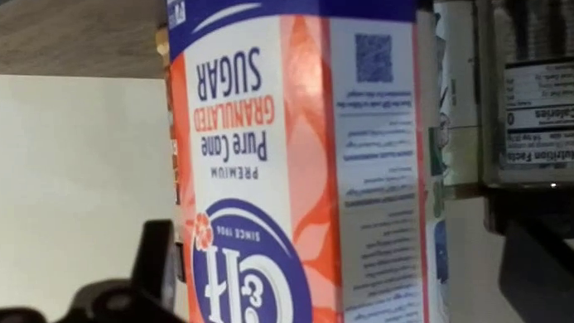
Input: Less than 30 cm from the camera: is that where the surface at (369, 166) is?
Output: Yes.
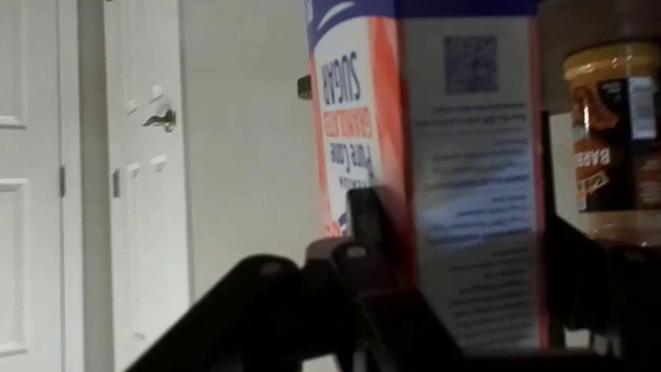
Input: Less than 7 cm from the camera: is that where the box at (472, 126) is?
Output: No.
